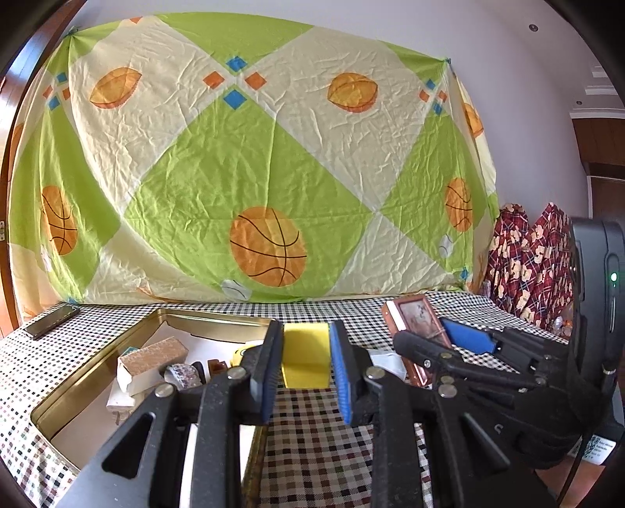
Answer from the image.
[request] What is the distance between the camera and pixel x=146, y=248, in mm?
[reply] Somewhere near 408 millimeters.
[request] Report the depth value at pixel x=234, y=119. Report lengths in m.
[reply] Estimated at 0.387 meters.
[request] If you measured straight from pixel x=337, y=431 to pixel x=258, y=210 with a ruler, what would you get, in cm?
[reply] Approximately 38.5 centimeters.
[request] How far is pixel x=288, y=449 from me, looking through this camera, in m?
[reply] I'd say 0.161 meters.
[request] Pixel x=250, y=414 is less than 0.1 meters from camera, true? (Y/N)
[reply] Y
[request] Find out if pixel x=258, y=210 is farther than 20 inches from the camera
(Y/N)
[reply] N
